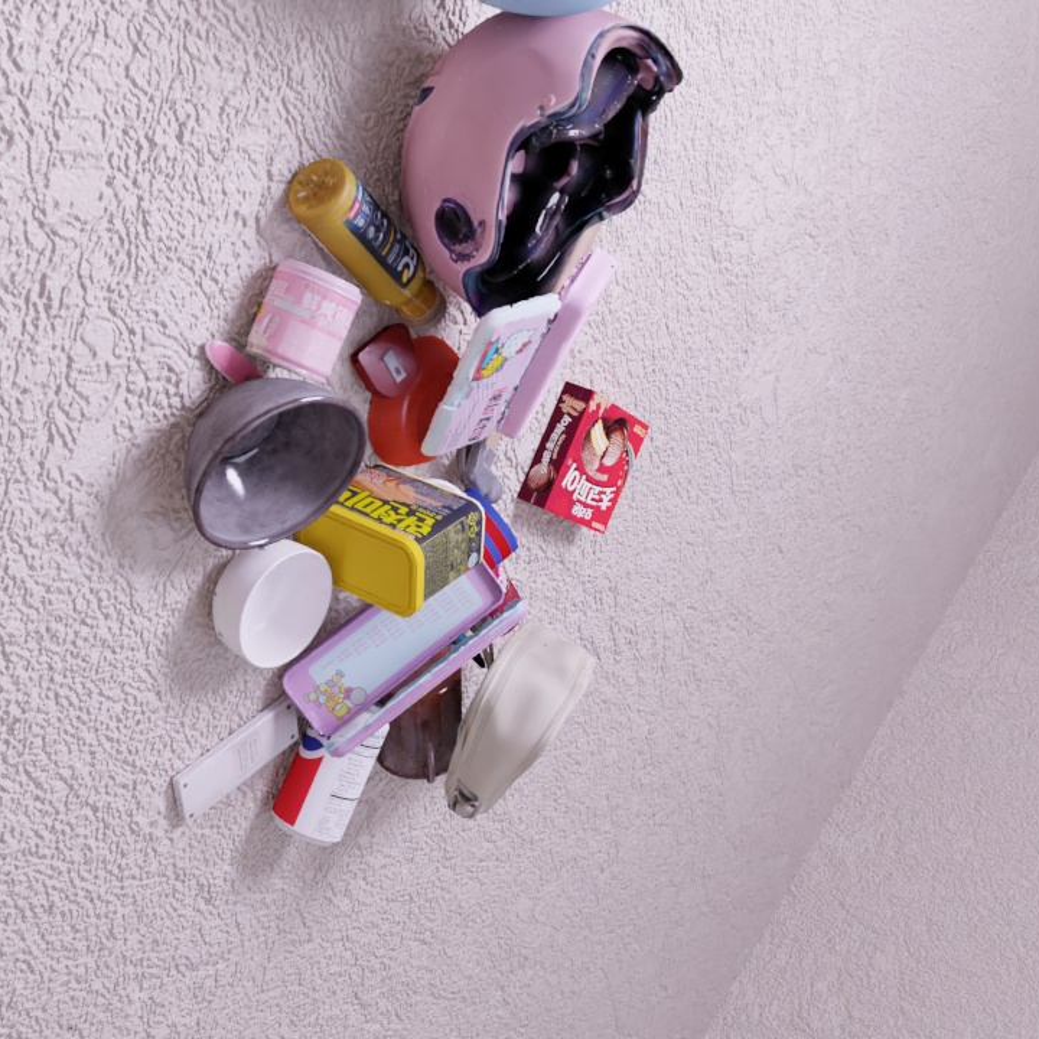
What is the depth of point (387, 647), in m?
1.102
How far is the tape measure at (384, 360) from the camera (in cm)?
110.6
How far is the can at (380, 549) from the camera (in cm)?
111.6
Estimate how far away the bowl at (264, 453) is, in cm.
97.8
